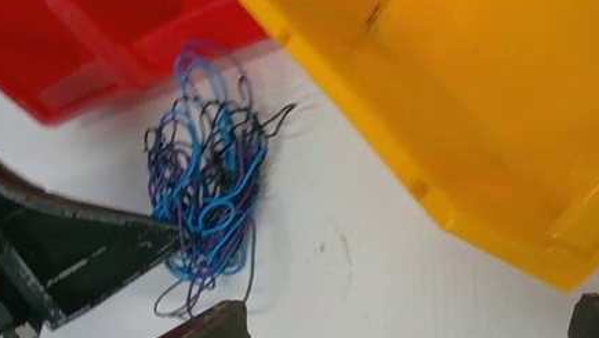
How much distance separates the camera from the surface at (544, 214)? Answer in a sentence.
The z-distance from the camera to the surface at (544, 214) is 24.1 cm.

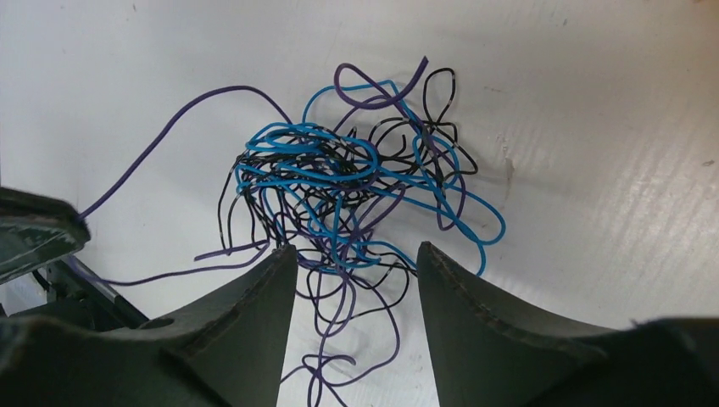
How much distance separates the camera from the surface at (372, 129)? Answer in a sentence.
The z-distance from the camera to the surface at (372, 129) is 20.5 cm.

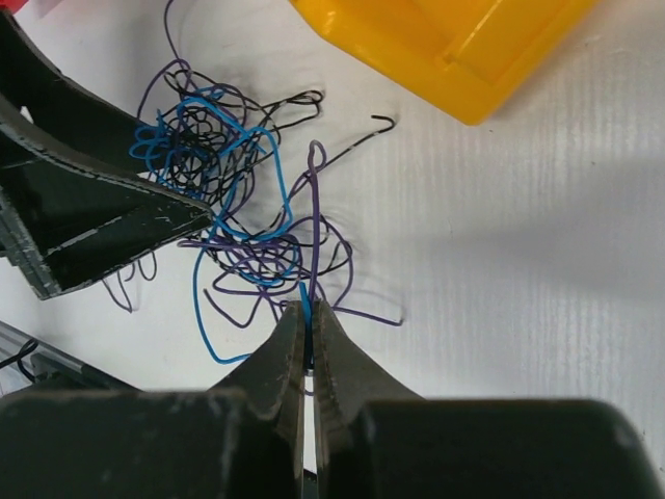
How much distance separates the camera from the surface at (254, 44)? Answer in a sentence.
The z-distance from the camera to the surface at (254, 44) is 24.4 cm.

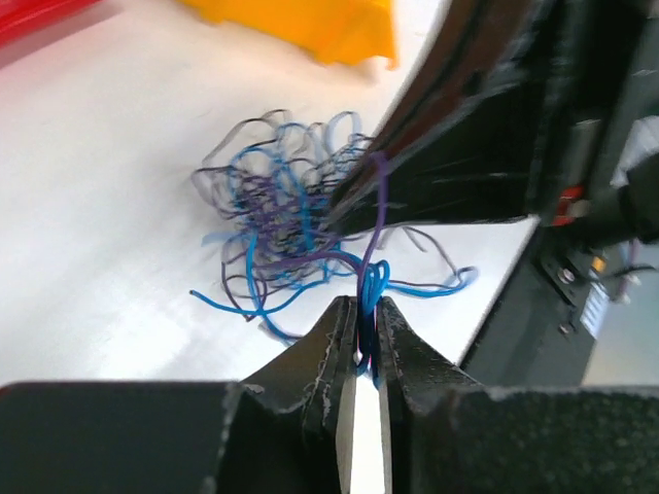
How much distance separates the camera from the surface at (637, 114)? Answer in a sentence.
The z-distance from the camera to the surface at (637, 114) is 13.2 cm.

